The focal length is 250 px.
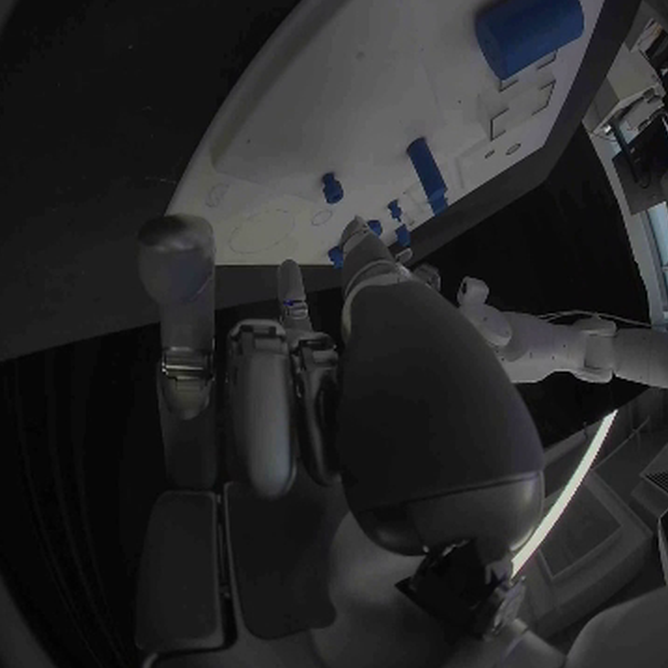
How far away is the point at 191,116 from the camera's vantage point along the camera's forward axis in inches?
3.73

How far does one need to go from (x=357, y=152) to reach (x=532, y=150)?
1.101 feet

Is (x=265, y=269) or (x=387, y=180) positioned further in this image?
(x=265, y=269)

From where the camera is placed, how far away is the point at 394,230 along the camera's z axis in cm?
38.0

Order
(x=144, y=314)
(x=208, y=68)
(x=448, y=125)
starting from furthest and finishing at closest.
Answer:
(x=144, y=314) → (x=448, y=125) → (x=208, y=68)

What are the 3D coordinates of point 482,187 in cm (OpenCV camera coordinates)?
(26.4, -20.7, 36.6)

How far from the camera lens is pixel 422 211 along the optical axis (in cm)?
35.1

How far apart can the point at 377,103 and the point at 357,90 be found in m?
0.018

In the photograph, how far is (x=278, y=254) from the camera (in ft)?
0.913

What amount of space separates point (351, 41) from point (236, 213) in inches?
5.14

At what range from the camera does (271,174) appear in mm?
133

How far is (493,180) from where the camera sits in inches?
13.74

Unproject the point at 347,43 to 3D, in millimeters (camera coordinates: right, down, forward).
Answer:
(4, -94, 74)

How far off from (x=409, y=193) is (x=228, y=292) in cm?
24.9

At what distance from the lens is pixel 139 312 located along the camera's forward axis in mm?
239

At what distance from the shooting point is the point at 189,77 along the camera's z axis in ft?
0.252

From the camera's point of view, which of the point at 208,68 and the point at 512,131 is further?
the point at 512,131

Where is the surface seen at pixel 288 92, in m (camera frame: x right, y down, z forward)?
(-0.021, -0.083, 0.088)

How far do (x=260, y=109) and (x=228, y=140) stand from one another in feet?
0.072

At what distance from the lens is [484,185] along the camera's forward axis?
14.13 inches

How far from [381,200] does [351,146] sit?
133 millimetres

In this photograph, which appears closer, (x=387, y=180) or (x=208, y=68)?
(x=208, y=68)

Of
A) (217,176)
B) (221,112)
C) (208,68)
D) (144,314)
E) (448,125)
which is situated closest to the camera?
(208,68)
